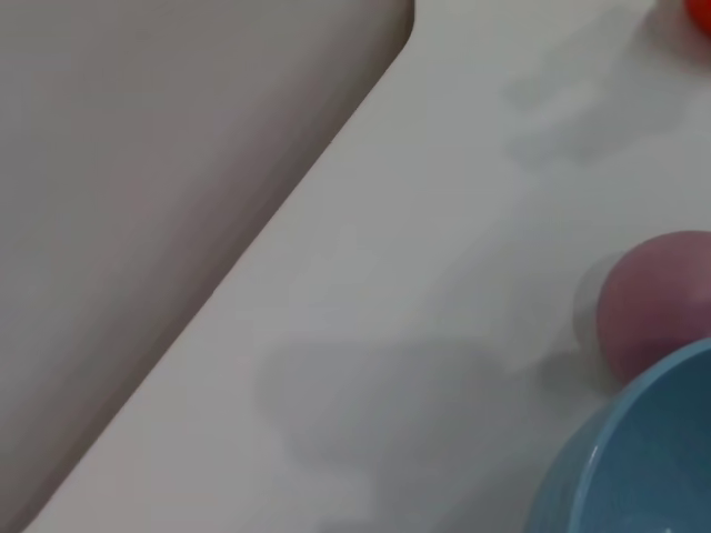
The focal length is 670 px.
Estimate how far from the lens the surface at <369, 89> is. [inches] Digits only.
17.0
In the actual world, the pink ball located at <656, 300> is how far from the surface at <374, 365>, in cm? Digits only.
12.1
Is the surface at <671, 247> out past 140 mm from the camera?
Yes
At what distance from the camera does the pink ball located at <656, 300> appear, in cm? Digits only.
24.2
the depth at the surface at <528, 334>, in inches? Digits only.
11.7
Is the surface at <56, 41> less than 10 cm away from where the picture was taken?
No
